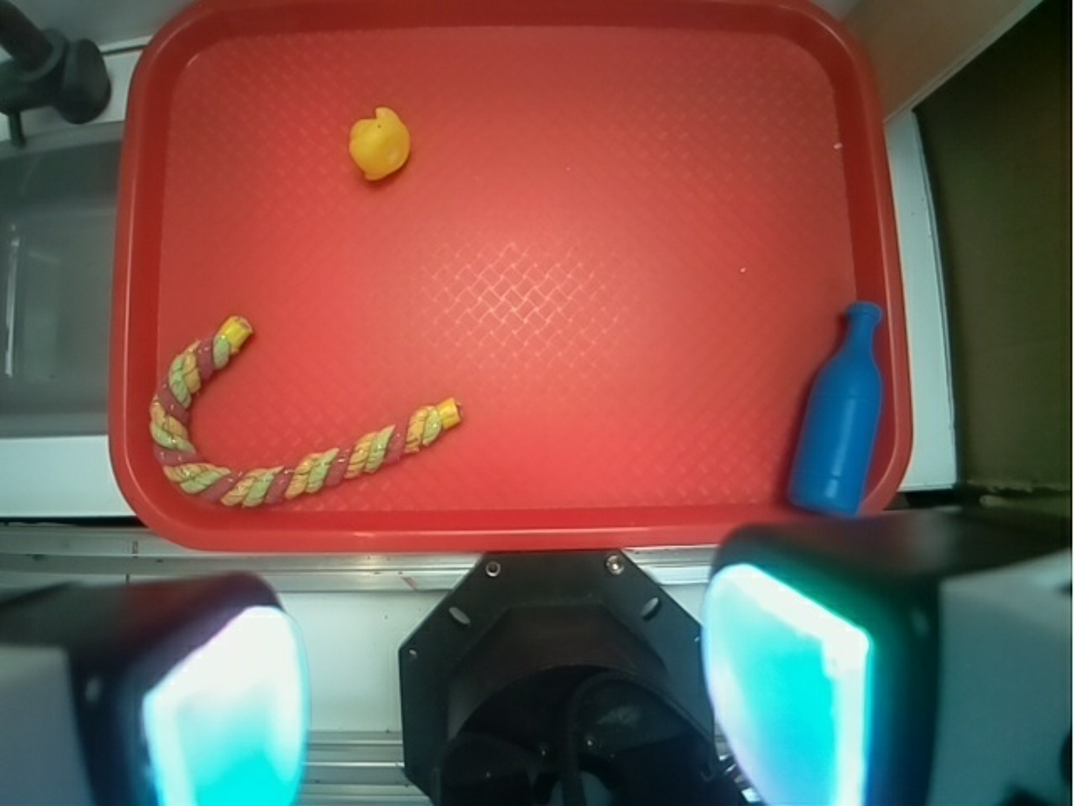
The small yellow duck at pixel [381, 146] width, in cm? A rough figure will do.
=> Maybe 3 cm.
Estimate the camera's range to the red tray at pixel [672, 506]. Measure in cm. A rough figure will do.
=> The depth is 29 cm.
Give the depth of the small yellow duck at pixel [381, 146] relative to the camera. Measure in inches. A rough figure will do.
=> It's about 11 in away.
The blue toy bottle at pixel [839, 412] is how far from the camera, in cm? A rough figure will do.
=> Close to 27 cm.
